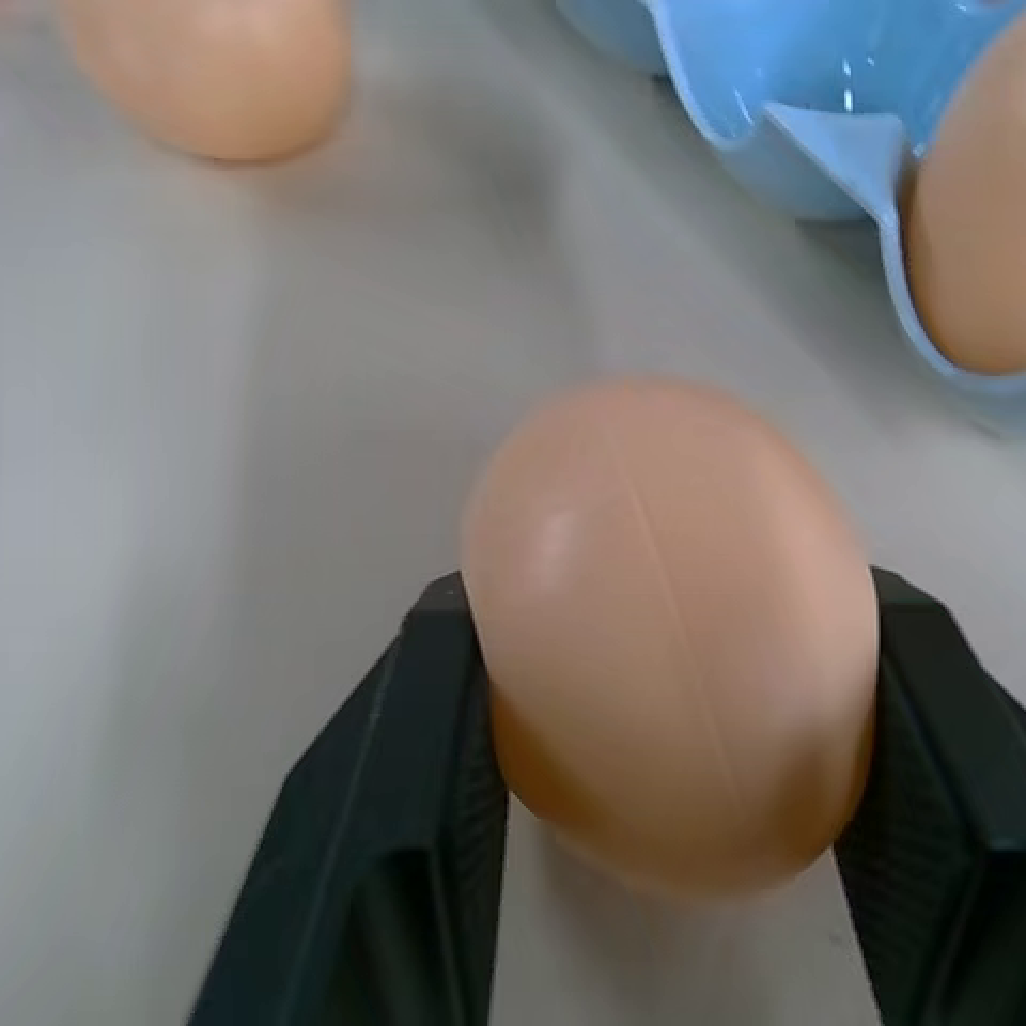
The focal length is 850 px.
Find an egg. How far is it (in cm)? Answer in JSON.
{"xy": [667, 631], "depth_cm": 6.6}
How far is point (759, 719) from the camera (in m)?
0.065
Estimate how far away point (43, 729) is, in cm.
10.1
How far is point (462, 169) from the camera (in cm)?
15.4
